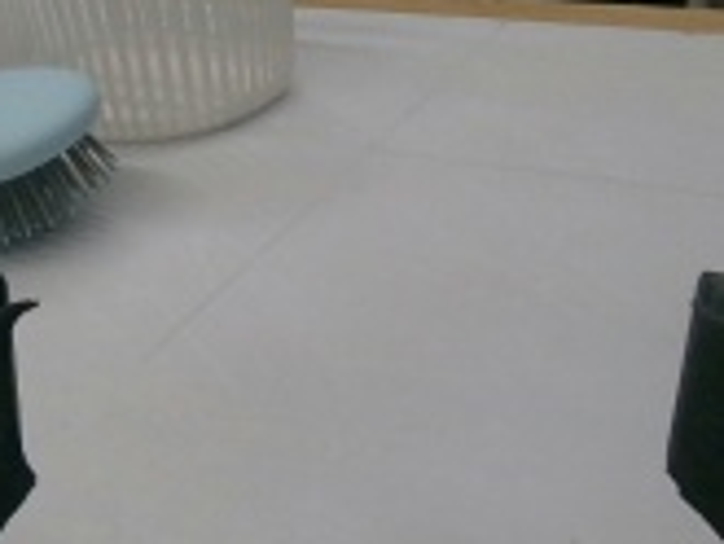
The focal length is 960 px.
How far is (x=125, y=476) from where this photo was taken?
0.674 ft

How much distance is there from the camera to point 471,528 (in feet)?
0.623

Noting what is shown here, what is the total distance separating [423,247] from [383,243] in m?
0.012

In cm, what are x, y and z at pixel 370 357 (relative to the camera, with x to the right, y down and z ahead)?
(0.2, 2.1, 23.9)

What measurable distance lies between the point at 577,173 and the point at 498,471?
5.61 inches

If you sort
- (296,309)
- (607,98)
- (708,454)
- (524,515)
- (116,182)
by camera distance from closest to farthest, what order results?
(708,454) → (524,515) → (296,309) → (116,182) → (607,98)

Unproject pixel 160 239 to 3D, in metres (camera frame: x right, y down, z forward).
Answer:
(-0.064, -0.010, 0.296)

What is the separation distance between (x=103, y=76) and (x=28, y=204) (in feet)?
0.229

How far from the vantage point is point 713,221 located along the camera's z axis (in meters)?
0.288

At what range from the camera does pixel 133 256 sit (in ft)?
0.940

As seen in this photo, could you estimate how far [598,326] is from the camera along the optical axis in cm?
24.6

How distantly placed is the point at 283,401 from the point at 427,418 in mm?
34

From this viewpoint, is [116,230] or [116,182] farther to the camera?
[116,182]

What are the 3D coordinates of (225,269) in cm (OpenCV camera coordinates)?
(-4.0, -0.1, 27.7)

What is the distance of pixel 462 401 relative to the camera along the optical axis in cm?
22.3

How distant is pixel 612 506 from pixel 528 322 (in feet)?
0.215

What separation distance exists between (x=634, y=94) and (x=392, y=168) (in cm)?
10.5

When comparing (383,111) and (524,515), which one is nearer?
(524,515)

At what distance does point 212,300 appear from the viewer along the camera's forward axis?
0.264 m

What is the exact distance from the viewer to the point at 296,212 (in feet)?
1.001

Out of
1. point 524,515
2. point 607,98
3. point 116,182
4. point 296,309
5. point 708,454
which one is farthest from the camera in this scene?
point 607,98

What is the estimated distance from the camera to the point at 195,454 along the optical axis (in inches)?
8.28

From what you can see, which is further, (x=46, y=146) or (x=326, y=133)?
(x=326, y=133)
